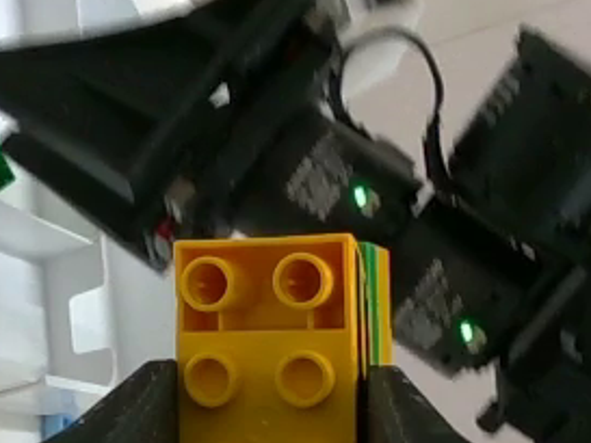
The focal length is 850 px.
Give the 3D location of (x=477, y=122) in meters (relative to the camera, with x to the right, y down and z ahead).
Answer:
(0.060, -0.033, 0.282)

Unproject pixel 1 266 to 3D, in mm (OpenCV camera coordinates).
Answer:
(-141, 22, 408)

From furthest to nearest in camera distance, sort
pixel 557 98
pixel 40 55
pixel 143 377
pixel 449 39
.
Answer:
pixel 449 39 > pixel 40 55 > pixel 557 98 > pixel 143 377

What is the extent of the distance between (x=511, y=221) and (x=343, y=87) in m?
0.088

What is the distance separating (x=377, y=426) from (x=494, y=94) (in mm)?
182

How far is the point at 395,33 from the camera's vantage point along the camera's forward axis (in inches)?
13.20

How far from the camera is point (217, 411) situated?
0.460 feet

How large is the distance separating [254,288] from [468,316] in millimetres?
164

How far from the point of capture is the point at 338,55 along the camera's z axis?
31.4 cm

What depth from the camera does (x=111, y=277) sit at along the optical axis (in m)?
0.508

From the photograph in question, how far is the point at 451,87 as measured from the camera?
955mm

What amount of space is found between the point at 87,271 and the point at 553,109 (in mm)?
254

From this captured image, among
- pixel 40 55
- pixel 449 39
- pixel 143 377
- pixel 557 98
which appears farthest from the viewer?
pixel 449 39

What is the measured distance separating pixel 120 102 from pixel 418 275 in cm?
11.7

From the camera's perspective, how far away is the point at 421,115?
37.88 inches

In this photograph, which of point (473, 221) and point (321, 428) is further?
point (473, 221)

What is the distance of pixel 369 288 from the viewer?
0.166 m

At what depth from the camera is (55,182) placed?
352mm

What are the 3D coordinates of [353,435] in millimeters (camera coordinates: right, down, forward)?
(10, 35, 137)

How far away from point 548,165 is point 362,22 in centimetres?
10.0

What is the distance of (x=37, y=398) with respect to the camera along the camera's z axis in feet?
1.228

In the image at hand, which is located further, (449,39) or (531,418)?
(449,39)

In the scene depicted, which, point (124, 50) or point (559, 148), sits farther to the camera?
point (124, 50)
